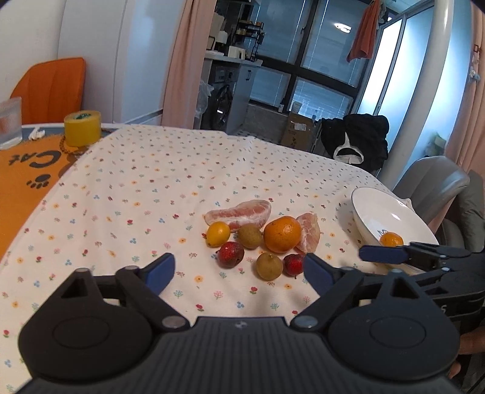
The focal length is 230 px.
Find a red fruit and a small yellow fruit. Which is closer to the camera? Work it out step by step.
Red fruit: at (231, 252), depth: about 21.2 cm
Small yellow fruit: at (218, 233), depth: about 23.4 cm
Compare the depths: 21.2 < 23.4
Closer: red fruit
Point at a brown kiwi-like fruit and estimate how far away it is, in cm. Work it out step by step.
Position in the image: (268, 263)
Opposite edges: (259, 275), (278, 257)
Span in the image = sqrt((278 - 259)^2 + (275 - 257)^2) = 26 px
Real span: about 2.6 cm
Depth = focal length * real span / span in the image = 230 * 2.6 / 26 = 23.0 cm
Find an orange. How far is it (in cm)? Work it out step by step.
Position in the image: (282, 235)
Opposite edges: (275, 220), (290, 249)
Span in the image = sqrt((290 - 275)^2 + (249 - 220)^2) = 33 px
Real span: about 3.6 cm
Depth = focal length * real span / span in the image = 230 * 3.6 / 33 = 25.1 cm
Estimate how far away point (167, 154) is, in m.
0.378
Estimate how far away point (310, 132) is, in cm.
237.4
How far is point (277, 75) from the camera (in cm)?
250.0
